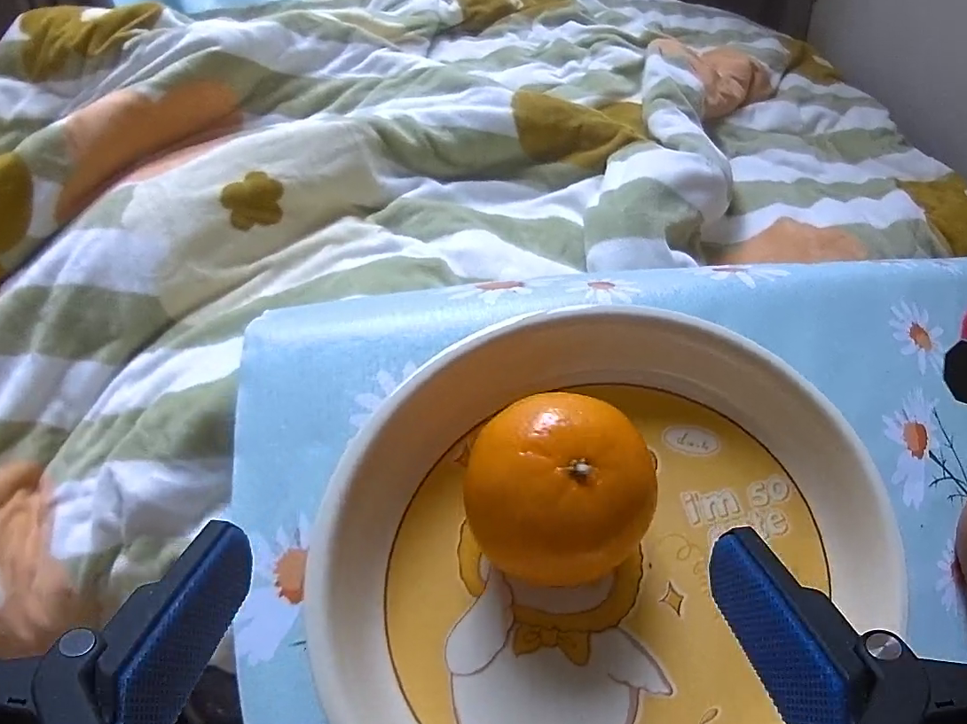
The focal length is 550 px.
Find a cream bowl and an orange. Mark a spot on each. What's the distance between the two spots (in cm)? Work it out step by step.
Cream bowl: at (873, 503), depth ≈ 16.0 cm
Orange: at (561, 487), depth ≈ 14.1 cm
Gap across the image ≈ 12.4 cm
Depth gap = 16.0 − 14.1 = 1.9 cm
Distance = √(gap across the image² + depth gap²) = √(12.4² + 1.9²) = 12.5 cm
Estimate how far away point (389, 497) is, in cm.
17.5
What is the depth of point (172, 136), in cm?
54.2
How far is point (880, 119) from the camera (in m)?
0.692
